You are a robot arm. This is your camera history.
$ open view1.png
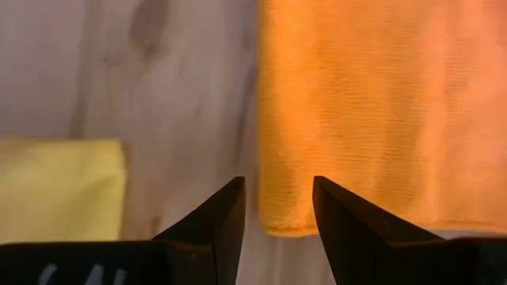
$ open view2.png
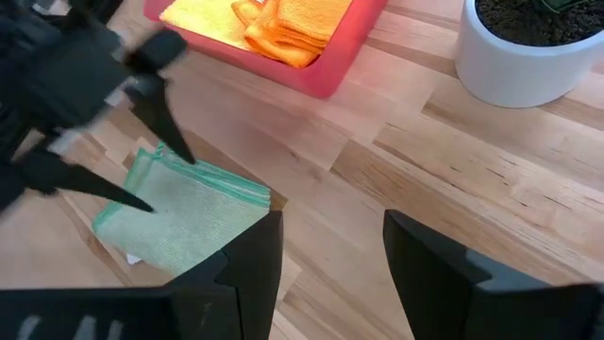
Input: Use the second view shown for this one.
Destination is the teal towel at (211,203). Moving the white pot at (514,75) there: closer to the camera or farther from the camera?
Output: Farther
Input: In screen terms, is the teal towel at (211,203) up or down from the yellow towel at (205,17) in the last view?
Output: Down
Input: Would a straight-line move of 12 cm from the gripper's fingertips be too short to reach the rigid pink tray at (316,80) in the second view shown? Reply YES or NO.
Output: YES
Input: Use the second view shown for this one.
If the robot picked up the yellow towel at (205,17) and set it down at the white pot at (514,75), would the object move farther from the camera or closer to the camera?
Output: Closer
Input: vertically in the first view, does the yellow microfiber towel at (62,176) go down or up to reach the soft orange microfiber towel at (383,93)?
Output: Up
